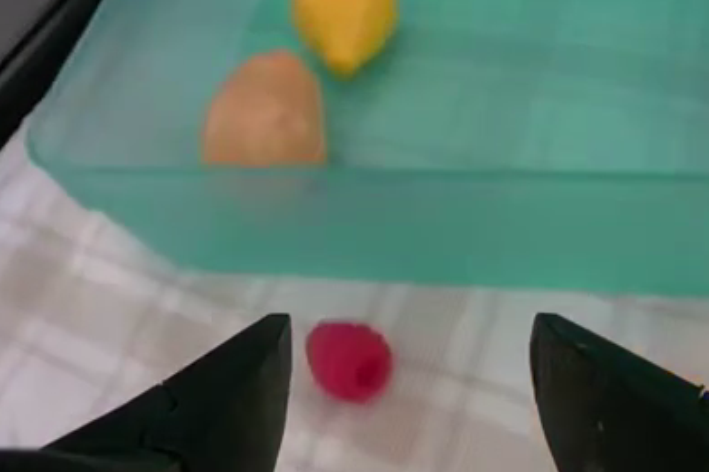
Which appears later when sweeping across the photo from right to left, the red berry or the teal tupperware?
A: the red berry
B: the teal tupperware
A
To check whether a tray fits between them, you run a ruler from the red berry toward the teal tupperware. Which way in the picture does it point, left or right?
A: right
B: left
A
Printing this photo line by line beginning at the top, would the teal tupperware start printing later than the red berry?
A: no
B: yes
A
